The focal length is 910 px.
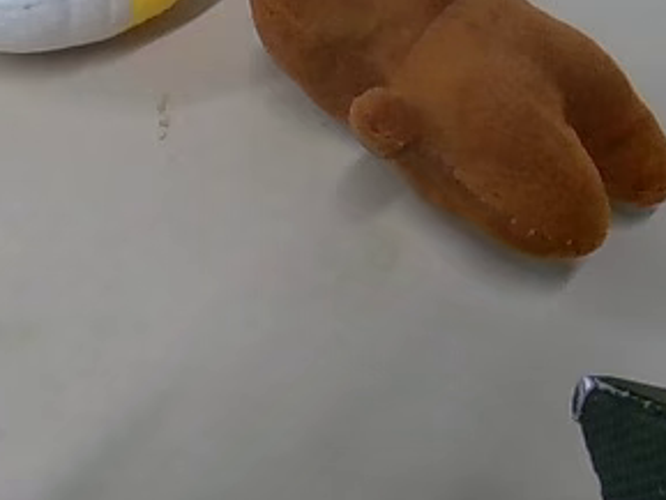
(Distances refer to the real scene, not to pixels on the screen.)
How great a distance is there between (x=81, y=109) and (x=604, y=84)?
0.124 meters

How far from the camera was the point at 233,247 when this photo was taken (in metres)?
0.209

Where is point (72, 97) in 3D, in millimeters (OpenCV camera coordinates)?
(-68, -40, 235)

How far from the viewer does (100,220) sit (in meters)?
0.211

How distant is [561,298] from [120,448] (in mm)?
98

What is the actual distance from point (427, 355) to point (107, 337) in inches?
2.64

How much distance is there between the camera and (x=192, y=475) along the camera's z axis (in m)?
0.169

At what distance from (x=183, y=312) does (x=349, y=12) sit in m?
0.076

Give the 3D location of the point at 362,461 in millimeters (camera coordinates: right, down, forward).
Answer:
(5, 40, 173)

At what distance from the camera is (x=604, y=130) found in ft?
0.675

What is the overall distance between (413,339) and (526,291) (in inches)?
1.10

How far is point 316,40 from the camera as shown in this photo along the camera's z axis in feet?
0.701

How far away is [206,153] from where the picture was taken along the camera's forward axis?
0.743 feet

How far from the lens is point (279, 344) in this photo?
0.193 metres

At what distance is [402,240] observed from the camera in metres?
0.213

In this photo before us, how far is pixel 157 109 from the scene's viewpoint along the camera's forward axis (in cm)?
23.4

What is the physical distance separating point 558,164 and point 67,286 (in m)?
0.105

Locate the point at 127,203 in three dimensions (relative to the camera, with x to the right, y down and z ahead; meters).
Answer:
(-0.049, -0.011, 0.214)

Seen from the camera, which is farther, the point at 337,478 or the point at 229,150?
the point at 229,150
